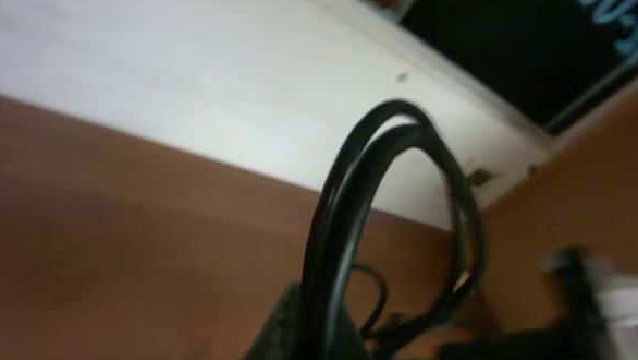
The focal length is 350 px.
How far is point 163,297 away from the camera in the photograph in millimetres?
483

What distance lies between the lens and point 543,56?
751 millimetres

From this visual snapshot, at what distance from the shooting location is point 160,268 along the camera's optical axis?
507 mm

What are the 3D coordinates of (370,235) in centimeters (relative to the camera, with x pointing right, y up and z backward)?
(12.6, -13.4, -86.5)

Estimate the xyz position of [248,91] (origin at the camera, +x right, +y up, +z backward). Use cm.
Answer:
(-12.3, 15.5, -61.5)

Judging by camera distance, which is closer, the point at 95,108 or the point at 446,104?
the point at 95,108

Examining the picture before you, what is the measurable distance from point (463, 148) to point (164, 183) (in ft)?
2.17

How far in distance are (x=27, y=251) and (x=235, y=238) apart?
28.6cm

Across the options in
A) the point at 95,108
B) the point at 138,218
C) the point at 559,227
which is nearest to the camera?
the point at 138,218

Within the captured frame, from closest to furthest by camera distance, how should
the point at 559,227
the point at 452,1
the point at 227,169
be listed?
the point at 452,1, the point at 227,169, the point at 559,227

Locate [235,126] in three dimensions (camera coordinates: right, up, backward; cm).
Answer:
(-15.7, 10.2, -66.5)

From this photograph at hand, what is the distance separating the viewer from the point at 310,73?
0.61m

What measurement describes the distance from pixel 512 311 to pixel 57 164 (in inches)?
41.95

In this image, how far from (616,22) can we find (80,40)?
3.227ft

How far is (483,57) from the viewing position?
2.372 ft

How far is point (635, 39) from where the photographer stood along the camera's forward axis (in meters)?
0.76

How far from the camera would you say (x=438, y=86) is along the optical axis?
0.69 m

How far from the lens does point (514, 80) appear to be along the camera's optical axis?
786 millimetres

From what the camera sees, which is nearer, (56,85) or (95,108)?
(56,85)

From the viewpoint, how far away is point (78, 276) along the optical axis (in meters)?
0.44

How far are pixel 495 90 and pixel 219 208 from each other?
65.5 centimetres

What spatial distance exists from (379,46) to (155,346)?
559mm

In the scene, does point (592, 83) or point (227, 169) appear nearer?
point (227, 169)
